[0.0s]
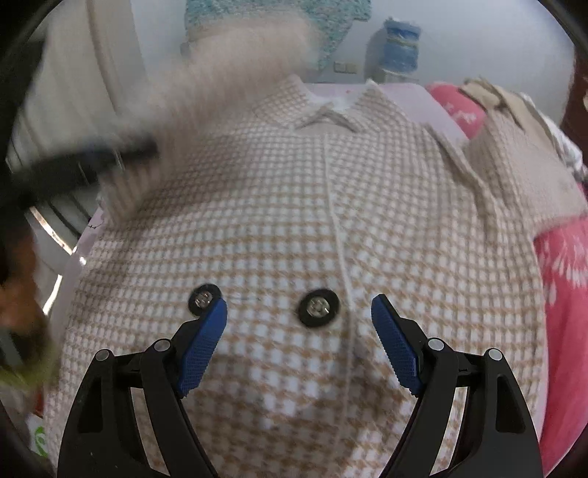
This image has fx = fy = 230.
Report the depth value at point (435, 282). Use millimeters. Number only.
142
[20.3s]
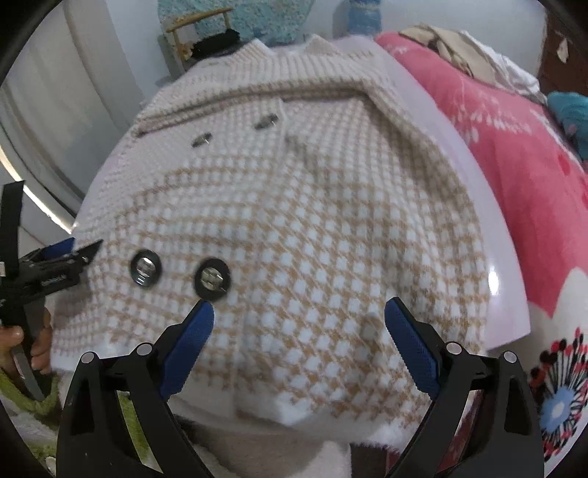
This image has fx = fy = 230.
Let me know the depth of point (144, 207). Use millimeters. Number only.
170
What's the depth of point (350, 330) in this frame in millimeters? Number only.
128
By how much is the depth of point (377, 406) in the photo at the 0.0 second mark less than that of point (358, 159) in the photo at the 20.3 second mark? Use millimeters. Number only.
93
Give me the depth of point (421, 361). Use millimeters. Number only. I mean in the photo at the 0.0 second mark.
65
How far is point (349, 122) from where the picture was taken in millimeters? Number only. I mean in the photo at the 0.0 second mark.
306
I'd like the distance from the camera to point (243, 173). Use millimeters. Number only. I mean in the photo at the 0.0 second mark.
237
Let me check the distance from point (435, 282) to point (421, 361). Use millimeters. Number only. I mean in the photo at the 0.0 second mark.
96
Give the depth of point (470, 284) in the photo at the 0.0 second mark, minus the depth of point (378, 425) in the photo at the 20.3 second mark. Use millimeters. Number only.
41
